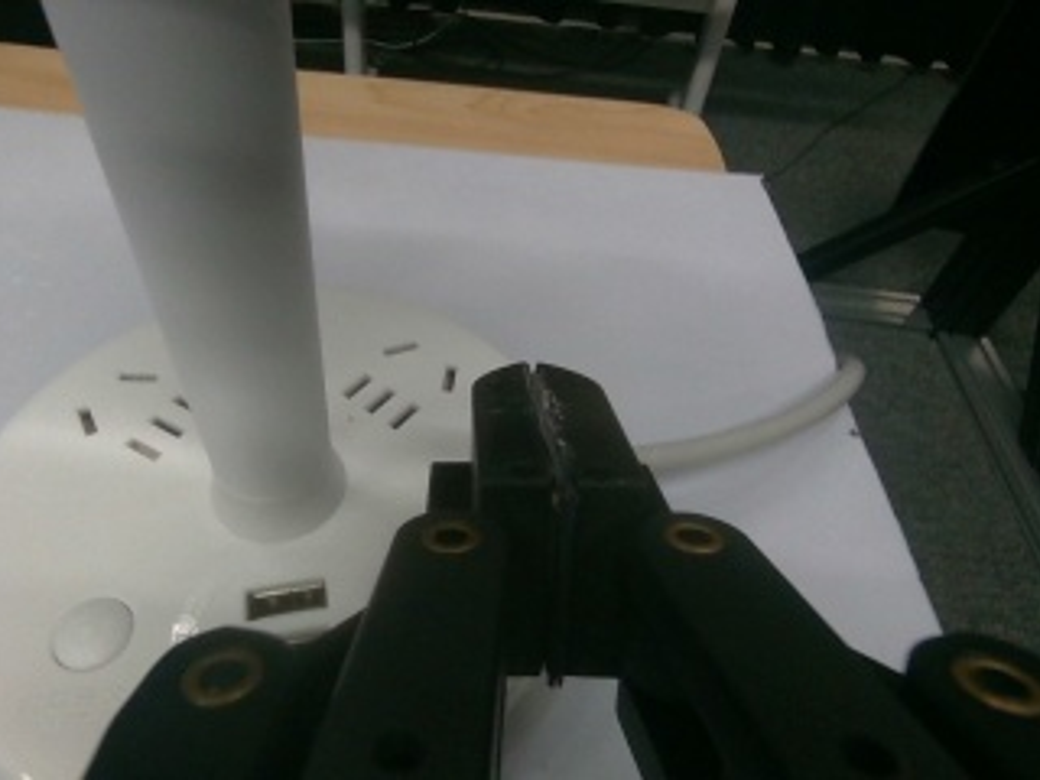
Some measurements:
1. Split the photo with one vertical cut so the round button at 92,635 and the USB port at 284,602 land in different parts: is the USB port at 284,602 in the right or left part?
right
2. Which way, left or right, is the wrong direction to pan the camera to centre the USB port at 284,602?
right
3. Would turning the camera right reduce the error in centring the round button at 92,635?
no
